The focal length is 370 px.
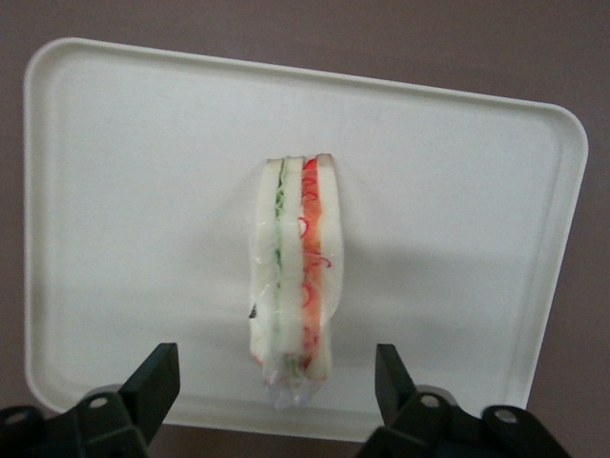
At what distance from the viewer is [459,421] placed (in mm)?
104

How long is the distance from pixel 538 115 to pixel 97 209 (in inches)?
12.52

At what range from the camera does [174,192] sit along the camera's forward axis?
0.848 feet

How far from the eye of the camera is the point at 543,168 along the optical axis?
266 mm

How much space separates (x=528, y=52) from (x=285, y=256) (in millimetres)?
219

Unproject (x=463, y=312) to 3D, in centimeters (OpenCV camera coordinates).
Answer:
(12.0, 6.0, 28.3)

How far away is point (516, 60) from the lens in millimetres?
253

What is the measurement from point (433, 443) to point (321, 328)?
0.12 metres

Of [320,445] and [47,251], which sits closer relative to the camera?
[47,251]

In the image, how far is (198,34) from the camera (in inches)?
9.60

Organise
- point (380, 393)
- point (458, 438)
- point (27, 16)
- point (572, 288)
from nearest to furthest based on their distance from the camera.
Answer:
point (458, 438) → point (380, 393) → point (27, 16) → point (572, 288)

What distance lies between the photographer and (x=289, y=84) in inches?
9.85

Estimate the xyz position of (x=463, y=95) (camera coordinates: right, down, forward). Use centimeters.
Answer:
(10.8, -9.5, 25.3)

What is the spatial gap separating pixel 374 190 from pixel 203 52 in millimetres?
149

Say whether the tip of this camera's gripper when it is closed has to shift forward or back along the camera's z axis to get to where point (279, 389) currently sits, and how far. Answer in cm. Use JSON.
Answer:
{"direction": "forward", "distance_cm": 4.8}

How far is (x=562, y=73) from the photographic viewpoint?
0.839 ft

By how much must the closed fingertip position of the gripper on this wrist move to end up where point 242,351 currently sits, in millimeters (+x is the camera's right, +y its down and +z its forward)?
(-37, 37, 117)

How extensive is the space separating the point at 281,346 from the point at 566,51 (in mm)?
274

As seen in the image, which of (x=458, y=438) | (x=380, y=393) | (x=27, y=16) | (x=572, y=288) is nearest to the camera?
(x=458, y=438)

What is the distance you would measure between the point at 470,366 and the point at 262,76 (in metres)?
0.27

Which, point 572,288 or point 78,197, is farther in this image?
point 572,288

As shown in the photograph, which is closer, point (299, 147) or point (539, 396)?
point (299, 147)

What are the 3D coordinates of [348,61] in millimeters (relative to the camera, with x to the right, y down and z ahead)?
(28, -117, 250)

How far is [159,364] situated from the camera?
131mm

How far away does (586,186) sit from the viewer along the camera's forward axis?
0.27m

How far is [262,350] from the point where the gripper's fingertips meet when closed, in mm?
52

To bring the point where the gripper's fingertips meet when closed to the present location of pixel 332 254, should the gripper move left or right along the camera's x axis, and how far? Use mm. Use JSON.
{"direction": "right", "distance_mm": 26}
